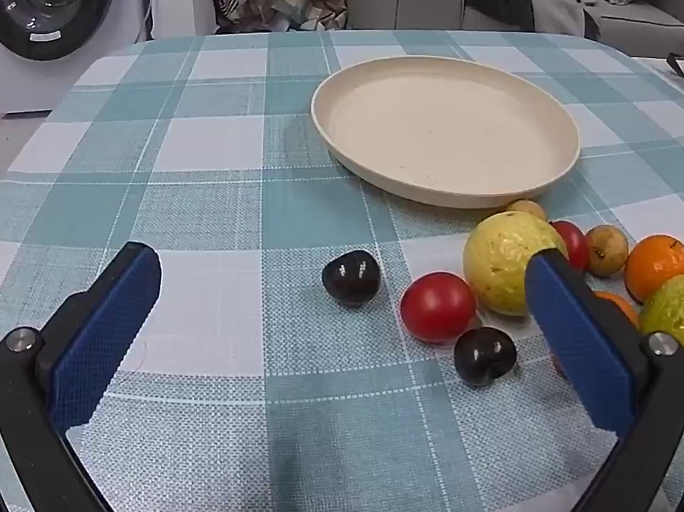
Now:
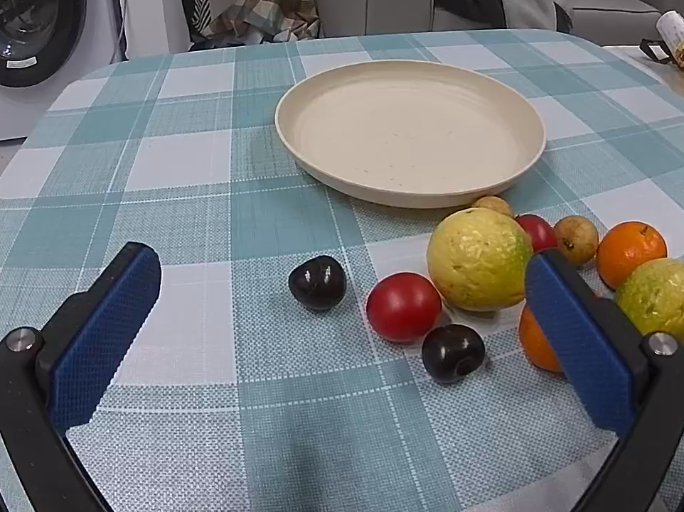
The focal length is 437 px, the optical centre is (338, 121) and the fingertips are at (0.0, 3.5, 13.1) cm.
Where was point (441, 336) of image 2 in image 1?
[474, 338]
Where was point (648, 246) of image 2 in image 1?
[677, 260]
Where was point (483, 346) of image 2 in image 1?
[514, 351]
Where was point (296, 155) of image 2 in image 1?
[332, 145]
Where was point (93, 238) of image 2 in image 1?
[118, 219]
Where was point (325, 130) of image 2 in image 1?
[360, 122]
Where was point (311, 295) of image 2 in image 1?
[345, 290]
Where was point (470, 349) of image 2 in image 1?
[502, 353]
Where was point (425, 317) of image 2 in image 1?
[460, 318]
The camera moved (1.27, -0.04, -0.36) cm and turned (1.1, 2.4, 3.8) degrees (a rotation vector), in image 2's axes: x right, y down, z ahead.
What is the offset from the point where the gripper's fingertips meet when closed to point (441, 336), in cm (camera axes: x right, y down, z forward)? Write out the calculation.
Same point in image 1: (474, 338)
Lens distortion: too large to triangulate
Depth by eye: about 15.4 cm
Right of the camera: about 4.0 cm
Down from the camera: about 8.5 cm
From the fingertips = (right, down, depth) - fingertips = (4.0, 8.5, 15.4) - (0.0, 3.5, 13.1) = (4.0, 5.0, 2.3) cm
Between the fingers? no
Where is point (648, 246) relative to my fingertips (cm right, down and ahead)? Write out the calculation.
Same point in image 1: (677, 260)
Lens distortion: too large to triangulate
Depth by eye: about 17.1 cm
Right of the camera: about 15.5 cm
Down from the camera: about 6.2 cm
From the fingertips = (right, down, depth) - fingertips = (15.5, 6.2, 17.1) - (0.0, 3.5, 13.1) = (15.5, 2.7, 4.0) cm
Between the fingers? no
